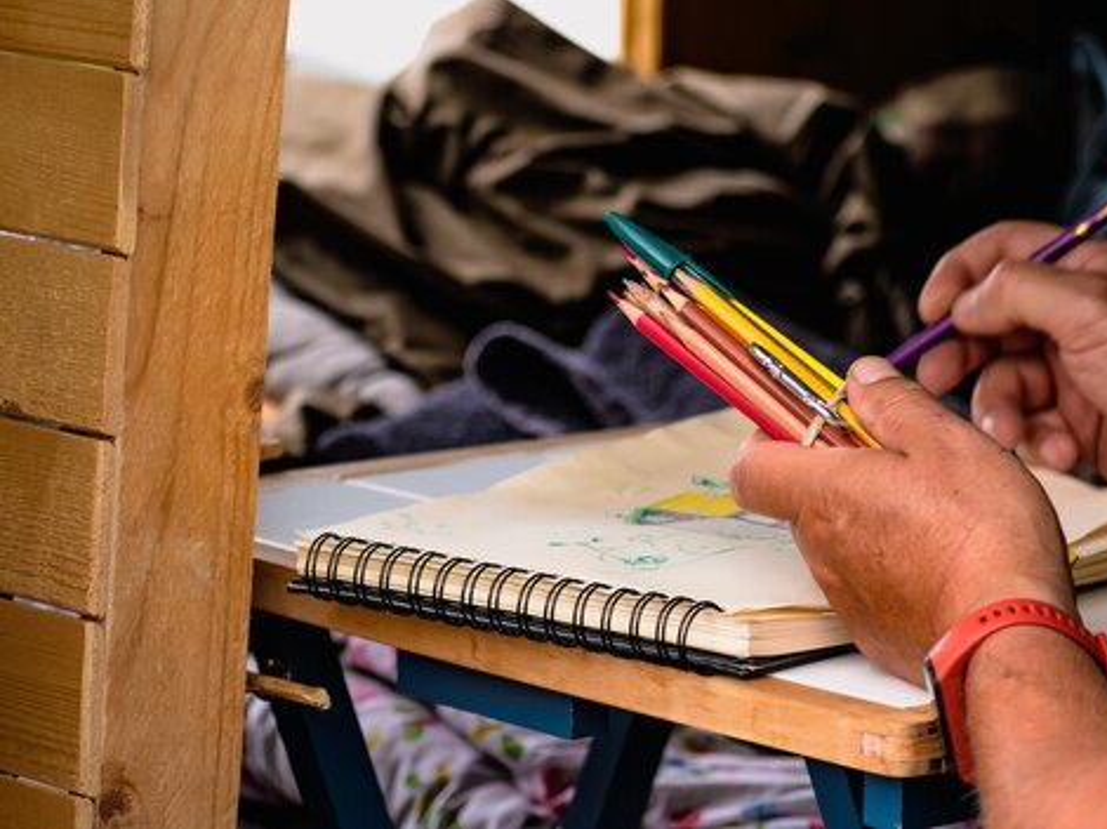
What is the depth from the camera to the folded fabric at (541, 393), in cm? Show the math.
Edges: (311, 454), (724, 403)
Physical size across the view ≈ 18.9 cm
Size in the image = √((724 - 311)² + (454 - 403)²) = 416 px
Focal length ≈ 4350 px
Depth = focal length · physical size / size in the image = 4350 · 18.9 / 416 = 197.6 cm
